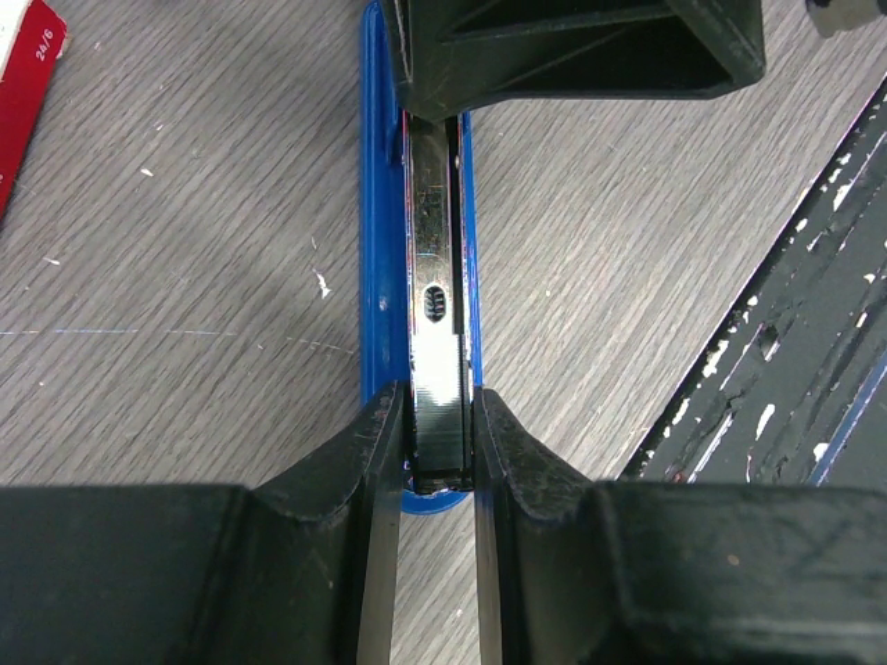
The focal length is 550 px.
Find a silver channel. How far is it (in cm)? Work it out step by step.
Position in the image: (435, 269)
Opposite edges: (409, 293), (466, 292)
Size in the image = sqrt((466 - 409)^2 + (293 - 292)^2) = 57 px
Real size: about 1.5 cm
Depth = focal length * real size / size in the image = 550 * 1.5 / 57 = 14.5 cm
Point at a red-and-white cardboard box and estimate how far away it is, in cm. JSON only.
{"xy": [32, 28], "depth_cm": 13.4}
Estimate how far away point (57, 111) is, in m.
0.15
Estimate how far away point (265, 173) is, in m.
0.16
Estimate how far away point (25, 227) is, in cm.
14.5
